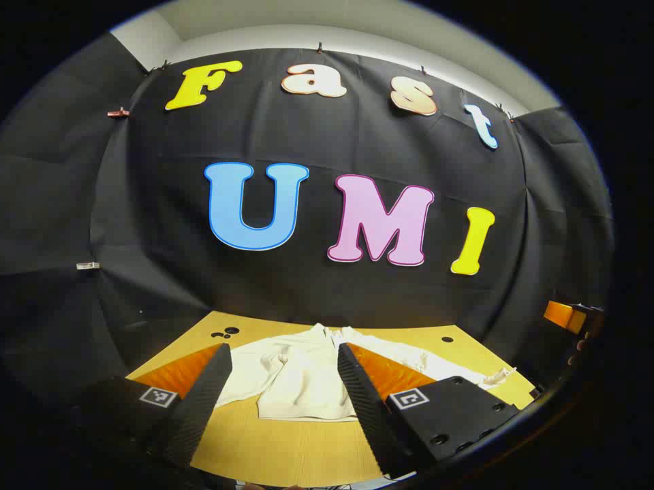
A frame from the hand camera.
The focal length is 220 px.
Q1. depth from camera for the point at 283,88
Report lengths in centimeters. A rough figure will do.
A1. 60

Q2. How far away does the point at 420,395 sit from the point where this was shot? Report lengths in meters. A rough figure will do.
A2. 0.07

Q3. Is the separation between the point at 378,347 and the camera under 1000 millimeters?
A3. Yes

